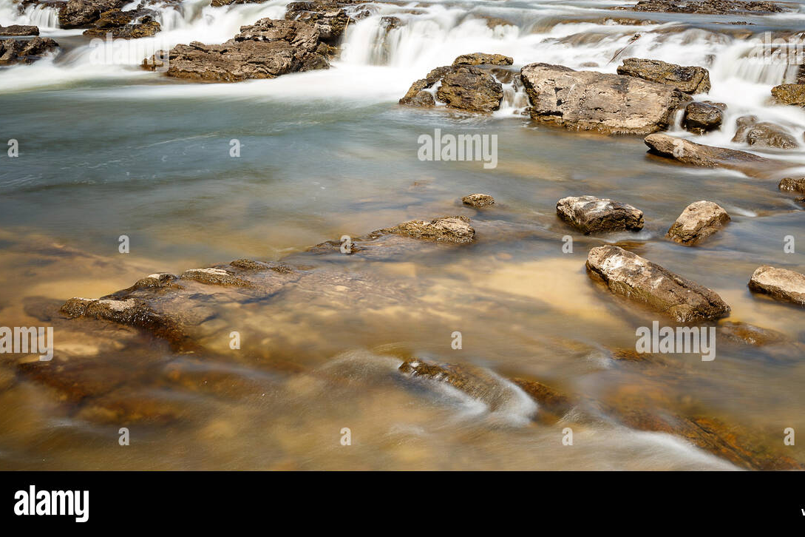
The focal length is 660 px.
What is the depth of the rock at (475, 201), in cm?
612.9
